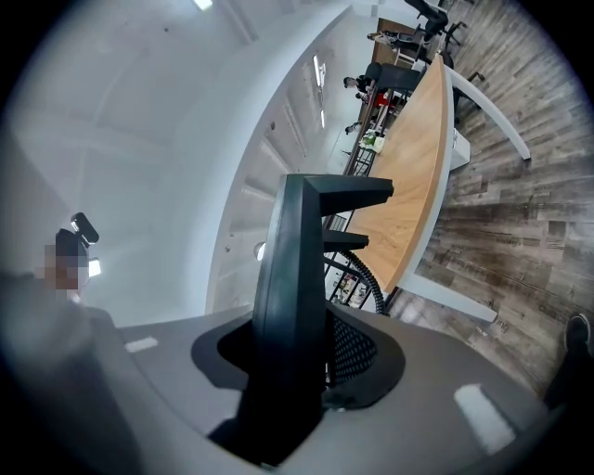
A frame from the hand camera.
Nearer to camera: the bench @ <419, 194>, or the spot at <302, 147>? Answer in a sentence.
In the depth comparison of the bench @ <419, 194> and the spot at <302, 147>, the closer one is the bench @ <419, 194>.
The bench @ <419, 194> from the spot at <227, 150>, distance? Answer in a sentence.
The Euclidean distance from the bench @ <419, 194> to the spot at <227, 150> measures 6.4 feet.
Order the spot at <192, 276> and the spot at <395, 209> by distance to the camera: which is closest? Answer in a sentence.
Comparing the spot at <192, 276> with the spot at <395, 209>, the nearer to the camera is the spot at <395, 209>.
